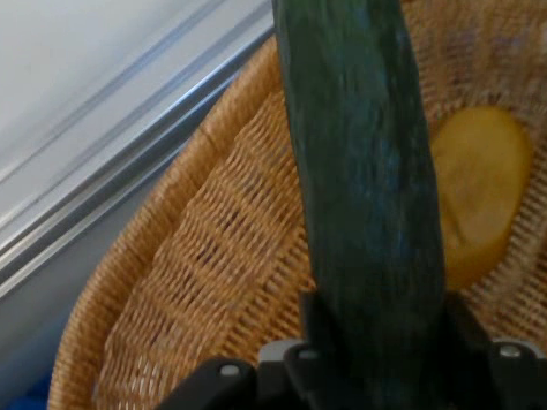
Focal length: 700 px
<question>How far does the camera sit from pixel (5, 8)?</question>
<answer>Pixel (5, 8) sits about 47.7 centimetres away.</answer>
<question>Which one is deeper in the image, pixel (164, 200) or pixel (46, 209)?</question>
<answer>That's pixel (46, 209).</answer>
<question>Which is further off, the cucumber at (364, 166) or the yellow-brown fruit at (484, 188)?</question>
<answer>the yellow-brown fruit</answer>
<question>Is pixel (87, 50) nearer to the camera than pixel (540, 80), or the other way round?</question>
<answer>Pixel (540, 80).</answer>
<question>Let me know the depth of pixel (237, 7).</question>
<answer>Approximately 49.1 centimetres.</answer>
